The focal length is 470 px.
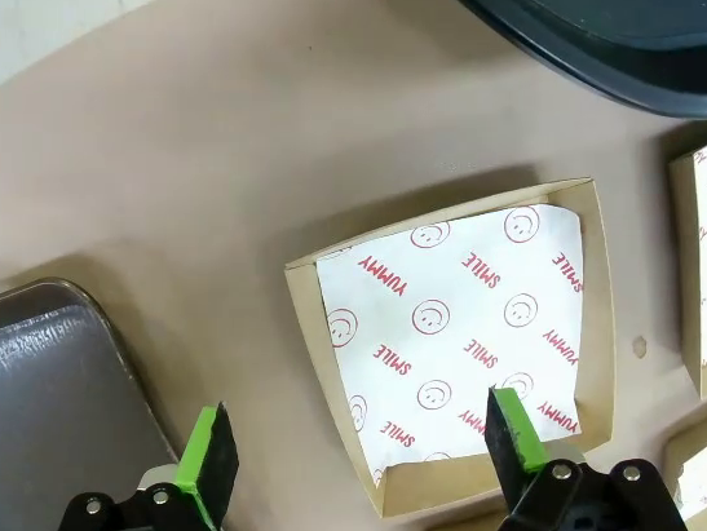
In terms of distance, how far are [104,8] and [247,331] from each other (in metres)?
0.171

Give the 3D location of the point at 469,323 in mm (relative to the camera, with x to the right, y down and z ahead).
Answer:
(56, 28, 220)

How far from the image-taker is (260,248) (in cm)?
20.6

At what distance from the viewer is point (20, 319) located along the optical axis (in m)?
0.208

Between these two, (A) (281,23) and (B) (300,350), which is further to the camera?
(B) (300,350)

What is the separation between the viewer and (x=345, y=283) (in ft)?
0.694

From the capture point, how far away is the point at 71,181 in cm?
19.5

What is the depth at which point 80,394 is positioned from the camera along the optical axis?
0.223m

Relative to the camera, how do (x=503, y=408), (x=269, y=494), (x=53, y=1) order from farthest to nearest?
(x=269, y=494)
(x=53, y=1)
(x=503, y=408)

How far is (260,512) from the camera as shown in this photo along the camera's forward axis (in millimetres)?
250

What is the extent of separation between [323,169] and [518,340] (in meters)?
0.127

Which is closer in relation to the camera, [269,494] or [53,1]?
[53,1]

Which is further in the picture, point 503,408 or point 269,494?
point 269,494

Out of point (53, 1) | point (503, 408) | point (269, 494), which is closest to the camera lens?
point (503, 408)

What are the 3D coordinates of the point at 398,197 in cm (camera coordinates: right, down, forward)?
(2.0, -3.0, 20.2)

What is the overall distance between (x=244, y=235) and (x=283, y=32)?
0.091 meters

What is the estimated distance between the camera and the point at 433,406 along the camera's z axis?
232 mm

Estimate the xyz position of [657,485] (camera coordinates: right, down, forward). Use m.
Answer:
(0.068, 0.049, 0.081)

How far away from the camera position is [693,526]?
0.906 ft

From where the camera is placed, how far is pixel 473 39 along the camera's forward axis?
183 mm

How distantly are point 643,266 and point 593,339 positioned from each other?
0.047m

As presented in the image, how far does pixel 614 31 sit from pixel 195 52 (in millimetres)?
195

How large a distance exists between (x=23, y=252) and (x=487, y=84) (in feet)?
0.798
